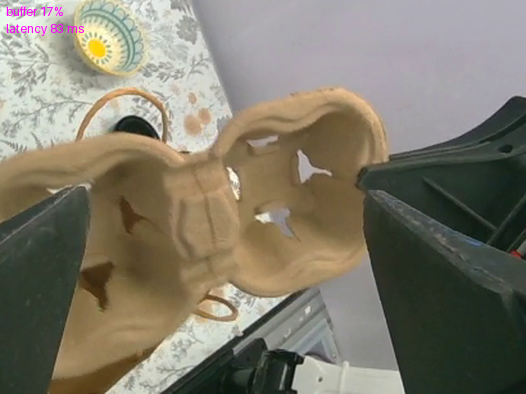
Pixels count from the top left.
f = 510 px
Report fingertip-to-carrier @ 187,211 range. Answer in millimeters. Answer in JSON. {"result_mm": 89}
